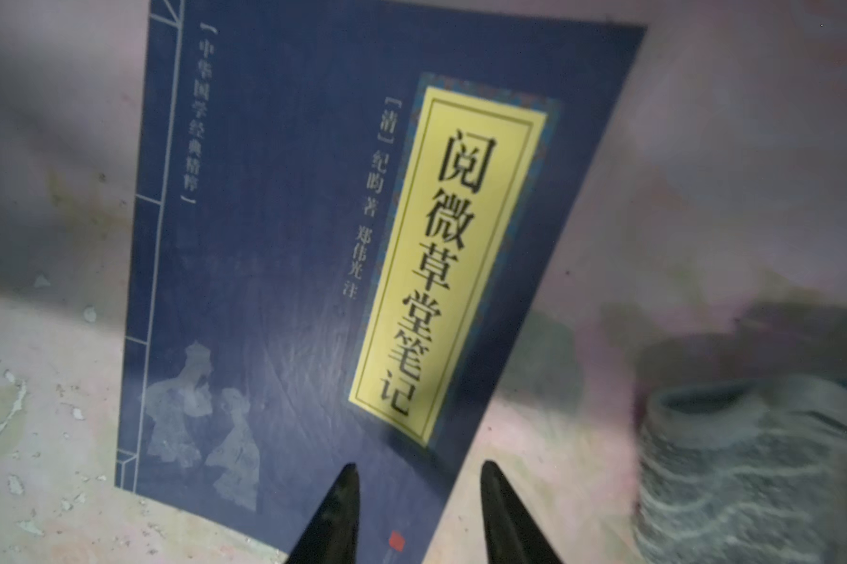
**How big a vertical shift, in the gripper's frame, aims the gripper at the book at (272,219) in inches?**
That's 2.3 inches up, gripper frame.

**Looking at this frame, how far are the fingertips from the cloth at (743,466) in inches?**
That's about 4.5 inches.

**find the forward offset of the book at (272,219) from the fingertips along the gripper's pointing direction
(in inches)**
About 1.8 inches.

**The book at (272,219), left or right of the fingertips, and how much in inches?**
I'd say 2.0 inches to the left.

